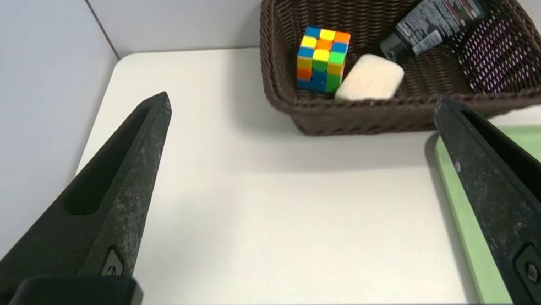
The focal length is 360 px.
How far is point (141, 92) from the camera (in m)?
0.50
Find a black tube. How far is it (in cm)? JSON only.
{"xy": [449, 10], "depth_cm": 42.9}
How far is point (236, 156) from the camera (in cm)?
42.6
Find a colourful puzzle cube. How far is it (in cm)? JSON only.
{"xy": [322, 52], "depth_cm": 42.3}
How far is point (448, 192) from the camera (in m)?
0.37
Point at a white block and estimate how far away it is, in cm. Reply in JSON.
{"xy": [374, 79], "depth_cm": 43.4}
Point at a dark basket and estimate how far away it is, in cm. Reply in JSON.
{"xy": [493, 69], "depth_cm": 42.2}
